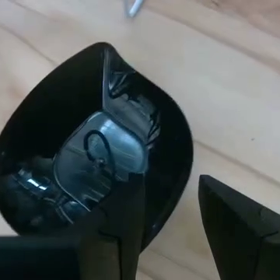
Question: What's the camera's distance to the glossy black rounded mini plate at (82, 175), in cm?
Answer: 12.4 centimeters

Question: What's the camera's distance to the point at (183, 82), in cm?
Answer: 14.8 centimeters

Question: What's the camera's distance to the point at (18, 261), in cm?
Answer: 3.6 centimeters

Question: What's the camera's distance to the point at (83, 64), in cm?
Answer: 14.1 centimeters

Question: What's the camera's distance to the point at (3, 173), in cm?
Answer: 12.1 centimeters

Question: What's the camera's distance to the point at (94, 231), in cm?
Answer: 6.1 centimeters

